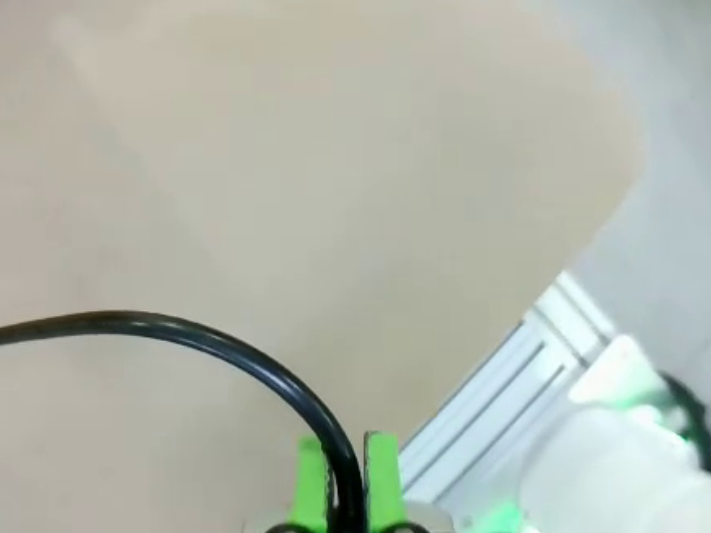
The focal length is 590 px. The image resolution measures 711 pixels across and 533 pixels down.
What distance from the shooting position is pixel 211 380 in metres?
0.343

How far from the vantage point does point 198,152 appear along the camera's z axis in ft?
1.130

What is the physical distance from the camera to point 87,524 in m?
0.332

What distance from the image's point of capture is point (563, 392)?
515mm

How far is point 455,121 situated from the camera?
0.361 metres

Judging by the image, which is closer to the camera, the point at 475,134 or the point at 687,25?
the point at 475,134

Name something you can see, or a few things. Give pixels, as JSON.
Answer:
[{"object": "thin black rubber cable", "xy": [137, 326]}]

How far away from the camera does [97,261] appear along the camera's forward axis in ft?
1.104

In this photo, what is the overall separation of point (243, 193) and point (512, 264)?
170mm

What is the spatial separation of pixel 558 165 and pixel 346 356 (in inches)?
7.19

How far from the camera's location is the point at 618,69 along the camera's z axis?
52.53 inches

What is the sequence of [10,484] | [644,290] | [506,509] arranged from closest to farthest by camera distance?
[10,484] → [506,509] → [644,290]

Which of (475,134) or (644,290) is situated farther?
(644,290)

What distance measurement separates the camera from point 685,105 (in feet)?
4.441

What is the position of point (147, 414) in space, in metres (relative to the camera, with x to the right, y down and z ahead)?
(-0.127, 0.089, 0.338)

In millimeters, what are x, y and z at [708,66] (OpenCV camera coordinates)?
(968, -566, 1367)

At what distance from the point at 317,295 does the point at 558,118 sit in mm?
195

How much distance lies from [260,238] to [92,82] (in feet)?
0.489
